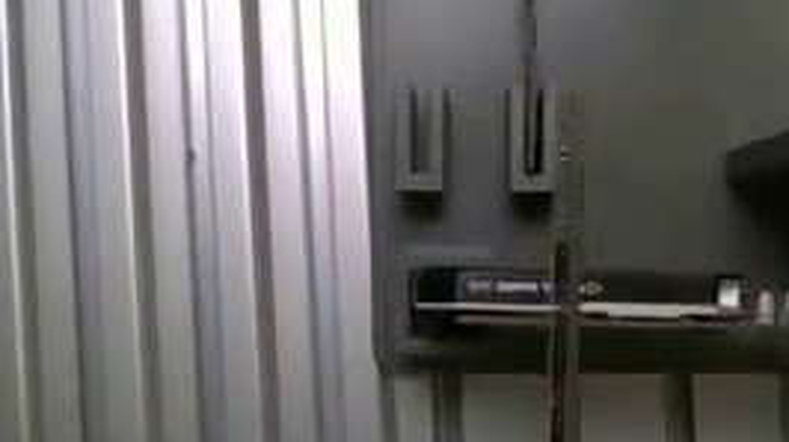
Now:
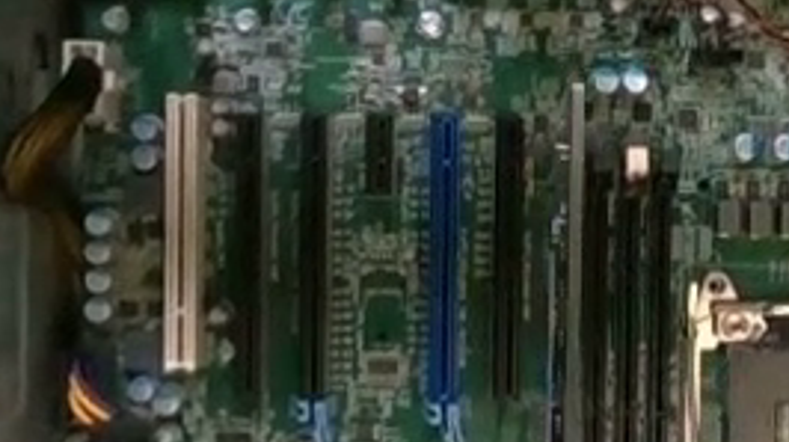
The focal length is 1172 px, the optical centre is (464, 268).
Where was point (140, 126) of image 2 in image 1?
out of view
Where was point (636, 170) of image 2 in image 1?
out of view
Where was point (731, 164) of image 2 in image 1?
out of view
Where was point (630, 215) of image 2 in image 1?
out of view
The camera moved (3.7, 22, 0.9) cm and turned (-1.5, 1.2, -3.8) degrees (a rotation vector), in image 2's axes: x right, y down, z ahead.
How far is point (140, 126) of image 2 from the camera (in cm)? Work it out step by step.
In image 1: out of view, so can't triangulate
Estimated depth ~ 36.6 cm
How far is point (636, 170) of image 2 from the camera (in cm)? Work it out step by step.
In image 1: out of view, so can't triangulate
Estimated depth ~ 36.0 cm
